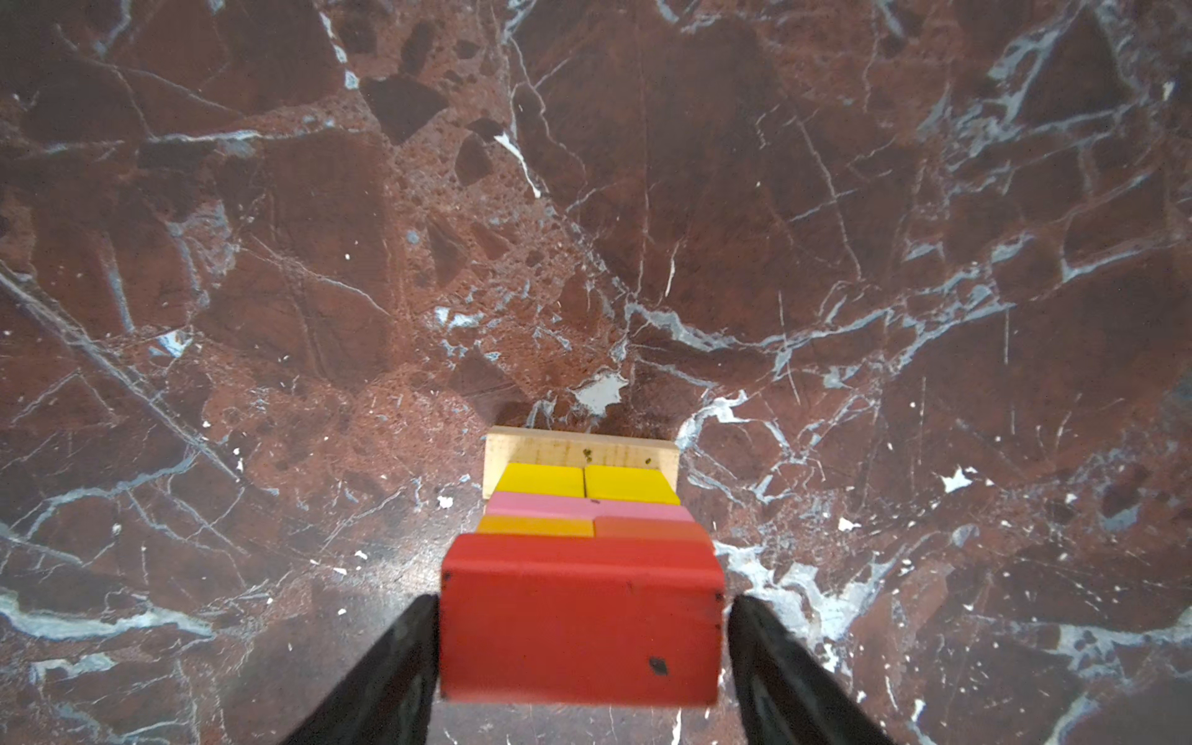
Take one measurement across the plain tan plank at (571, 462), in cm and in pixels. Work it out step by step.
Physical size: about 7.5 cm
Edge pixels: (485, 462), (678, 462)
Size in pixels = 678 - 485 = 193 px
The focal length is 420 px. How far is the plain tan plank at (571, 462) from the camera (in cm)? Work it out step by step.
Depth = focal length * physical size / size in pixels = 420 * 7.5 / 193 = 16.3 cm
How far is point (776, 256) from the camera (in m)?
0.171
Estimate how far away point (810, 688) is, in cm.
6.6
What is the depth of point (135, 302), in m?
0.168
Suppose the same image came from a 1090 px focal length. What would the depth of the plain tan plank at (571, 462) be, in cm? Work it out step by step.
Depth = focal length * physical size / size in pixels = 1090 * 7.5 / 193 = 42.4 cm
